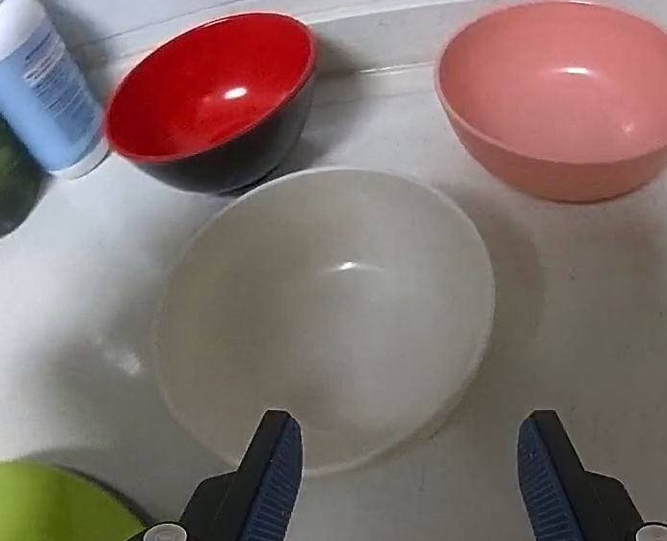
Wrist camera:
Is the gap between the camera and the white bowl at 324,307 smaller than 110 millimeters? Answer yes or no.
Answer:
no
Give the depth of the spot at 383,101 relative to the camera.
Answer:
approx. 346 millimeters
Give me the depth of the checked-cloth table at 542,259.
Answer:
checked-cloth table not found
